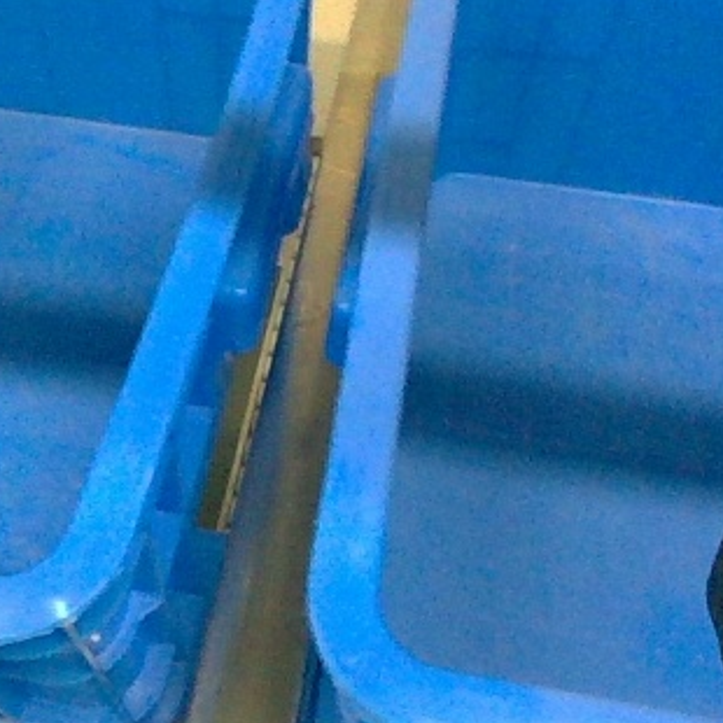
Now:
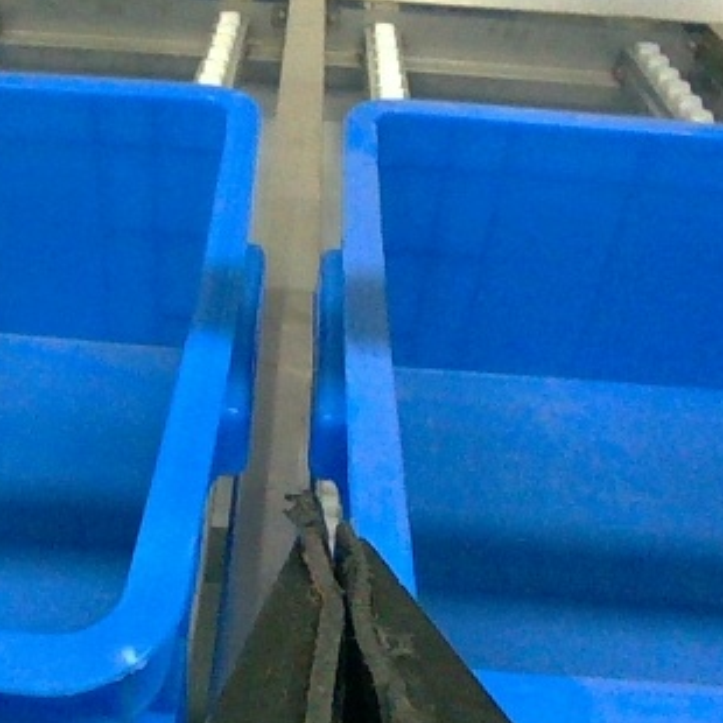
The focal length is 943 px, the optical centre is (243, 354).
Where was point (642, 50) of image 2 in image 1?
out of view
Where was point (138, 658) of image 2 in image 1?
[70, 612]
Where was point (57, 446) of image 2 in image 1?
[108, 253]
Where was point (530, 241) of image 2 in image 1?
[660, 45]
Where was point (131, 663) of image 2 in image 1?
[62, 617]
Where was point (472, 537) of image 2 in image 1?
[537, 385]
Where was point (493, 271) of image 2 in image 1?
[609, 78]
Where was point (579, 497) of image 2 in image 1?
[669, 347]
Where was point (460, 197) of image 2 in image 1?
out of view
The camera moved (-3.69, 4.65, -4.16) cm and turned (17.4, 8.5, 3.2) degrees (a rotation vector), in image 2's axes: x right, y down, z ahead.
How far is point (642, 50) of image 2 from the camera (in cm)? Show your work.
Match in image 1: out of view, so can't triangulate
Estimated depth ≈ 98.5 cm
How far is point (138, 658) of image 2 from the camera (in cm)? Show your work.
Match in image 1: (70, 612)
Lens distortion: small
Without the rotation = (70, 612) rotated by (-17.4, -8.5, -3.2) degrees = (-93, 996)
Shift in y = 996 − 658 = 338 px
Pixels from centre = 996 − 354 = 642 px
Depth = (focal length × move down − pixels from centre × move ahead) ÷ shift = (943 × 4.65 − 642 × (-4.16)) ÷ 338 = (4384.95 − (-2670.72)) ÷ 338 = 7055.67 ÷ 338 = 20.9 cm
